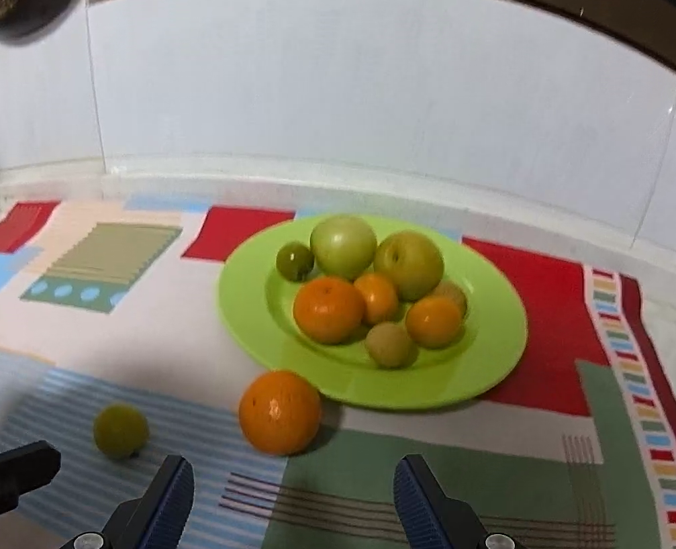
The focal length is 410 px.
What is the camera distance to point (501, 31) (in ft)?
0.961

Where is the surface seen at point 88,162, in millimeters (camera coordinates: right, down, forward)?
(-284, -145, 411)

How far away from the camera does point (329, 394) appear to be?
7.97 inches

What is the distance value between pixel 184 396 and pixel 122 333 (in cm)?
7.9

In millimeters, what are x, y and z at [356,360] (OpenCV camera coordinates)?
(12, 51, 244)

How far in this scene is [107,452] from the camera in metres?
0.162

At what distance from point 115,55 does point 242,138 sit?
0.169 m

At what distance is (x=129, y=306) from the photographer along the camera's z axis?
0.911 feet

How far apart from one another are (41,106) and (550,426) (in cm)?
58.4

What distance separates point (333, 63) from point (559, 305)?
0.284 meters

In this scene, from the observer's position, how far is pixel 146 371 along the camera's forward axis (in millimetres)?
226

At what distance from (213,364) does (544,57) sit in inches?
14.42

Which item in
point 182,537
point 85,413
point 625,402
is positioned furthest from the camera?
point 625,402

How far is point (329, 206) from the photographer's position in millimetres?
390

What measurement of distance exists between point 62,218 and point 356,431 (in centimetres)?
40.0

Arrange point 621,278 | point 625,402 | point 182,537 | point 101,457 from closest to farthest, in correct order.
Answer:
point 182,537 → point 101,457 → point 625,402 → point 621,278

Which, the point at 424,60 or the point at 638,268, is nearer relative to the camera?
the point at 424,60

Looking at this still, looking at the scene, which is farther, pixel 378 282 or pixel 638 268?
pixel 638 268

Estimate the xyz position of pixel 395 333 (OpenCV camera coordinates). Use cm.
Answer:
(3.3, 3.3, 23.3)

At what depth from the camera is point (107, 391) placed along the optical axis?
20.8 centimetres

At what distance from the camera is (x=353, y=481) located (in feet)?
0.588

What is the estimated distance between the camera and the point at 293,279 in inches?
11.86

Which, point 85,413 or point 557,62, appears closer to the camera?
point 85,413
